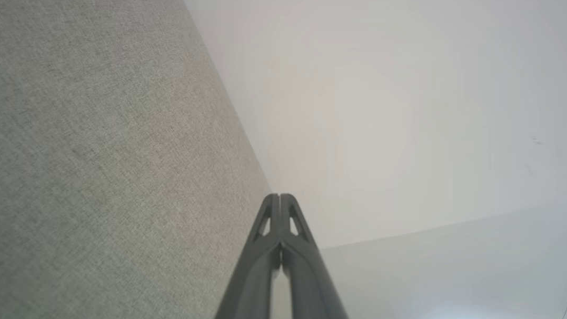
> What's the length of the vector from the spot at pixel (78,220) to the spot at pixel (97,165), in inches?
1.5 inches
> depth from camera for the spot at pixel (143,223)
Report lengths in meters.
0.184 meters
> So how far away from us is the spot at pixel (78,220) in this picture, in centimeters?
14.4 centimeters
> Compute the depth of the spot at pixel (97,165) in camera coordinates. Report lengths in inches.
6.5 inches
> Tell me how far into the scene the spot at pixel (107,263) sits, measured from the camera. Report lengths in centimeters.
15.2 centimeters
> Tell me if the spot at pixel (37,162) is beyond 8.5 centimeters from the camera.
Yes
